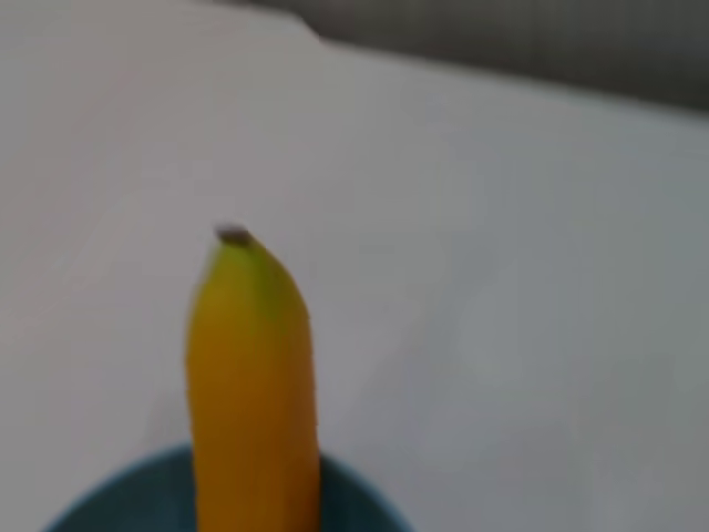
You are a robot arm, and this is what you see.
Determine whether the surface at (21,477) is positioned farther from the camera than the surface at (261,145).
nope

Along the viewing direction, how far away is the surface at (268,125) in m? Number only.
0.481

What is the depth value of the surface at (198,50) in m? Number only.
0.566

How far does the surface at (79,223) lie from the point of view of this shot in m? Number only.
0.425

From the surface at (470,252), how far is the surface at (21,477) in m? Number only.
0.249

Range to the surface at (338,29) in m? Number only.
0.544

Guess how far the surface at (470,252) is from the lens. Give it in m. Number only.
0.379

